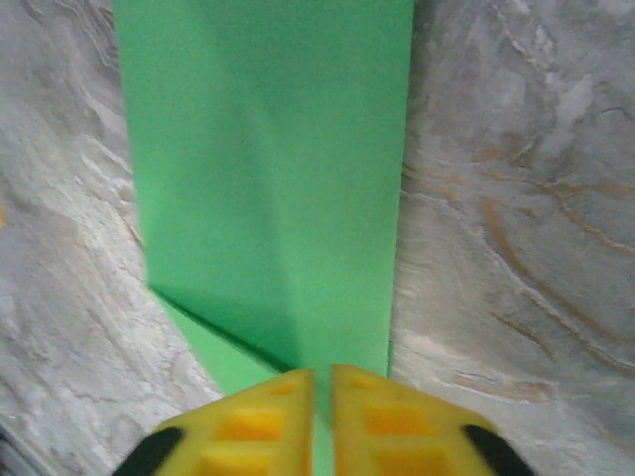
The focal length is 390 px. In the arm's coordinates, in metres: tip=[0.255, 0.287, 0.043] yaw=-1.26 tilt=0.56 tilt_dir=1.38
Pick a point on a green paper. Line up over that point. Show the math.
Green paper: at (265, 106)
Spot straight below the gripper: (362, 344)
Gap right in the picture ≈ -0.028 m
Gap up in the picture ≈ 0.070 m
Picture right, in the arm's axes = (cos(yaw), sin(yaw)) = (cos(-1.26), sin(-1.26)) = (0.306, -0.952)
Picture up, in the arm's axes = (-sin(yaw), cos(yaw)) = (0.952, 0.306)
Move = gap right × picture right + gap up × picture up = -0.028 × (0.306, -0.952) + 0.070 × (0.952, 0.306) = (0.058, 0.048) m
New position = tip + move = (0.255, 0.287) + (0.058, 0.048) = (0.313, 0.335) m
Length of the move = √(0.058² + 0.048²) = 0.075 m
Lined up before the move (within 0.02 m)? 0.075 ≥ 0.02, so no
